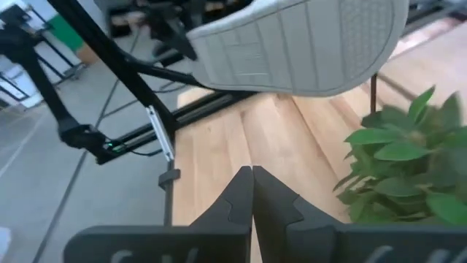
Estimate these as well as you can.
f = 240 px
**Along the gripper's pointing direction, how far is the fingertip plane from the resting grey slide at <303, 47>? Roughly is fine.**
About 13 centimeters.

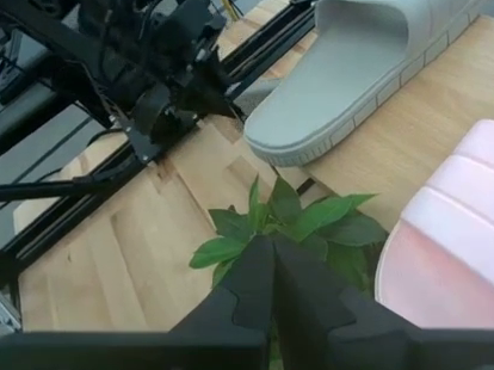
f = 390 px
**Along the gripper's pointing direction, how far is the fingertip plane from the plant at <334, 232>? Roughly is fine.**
About 11 centimeters.

